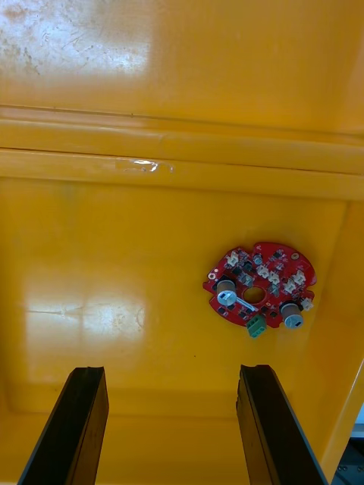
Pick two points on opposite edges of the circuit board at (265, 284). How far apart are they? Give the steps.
Actual size ≈ 8.6 cm
Opposite edges: (206, 281), (308, 287)
Size in the image = √((308 − 206)² + (287 − 281)²) = 102 px
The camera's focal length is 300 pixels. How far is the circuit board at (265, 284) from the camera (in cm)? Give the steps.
Distance = focal length × actual size / size in the image = 300 × 8.6 / 102 = 25.3 cm
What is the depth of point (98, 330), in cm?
28.0
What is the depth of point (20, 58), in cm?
19.7
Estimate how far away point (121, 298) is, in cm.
26.7
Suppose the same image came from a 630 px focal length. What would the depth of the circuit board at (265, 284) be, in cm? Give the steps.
Distance = focal length × actual size / size in the image = 630 × 8.6 / 102 = 53.1 cm
